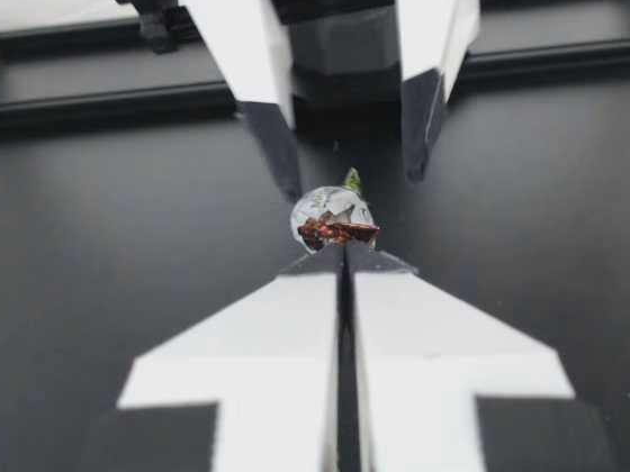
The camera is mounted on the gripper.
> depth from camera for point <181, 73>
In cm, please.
around 70 centimetres
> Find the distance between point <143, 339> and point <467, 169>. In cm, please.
around 25 centimetres
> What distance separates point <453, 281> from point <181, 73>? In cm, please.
around 39 centimetres
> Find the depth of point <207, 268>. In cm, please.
around 48 centimetres
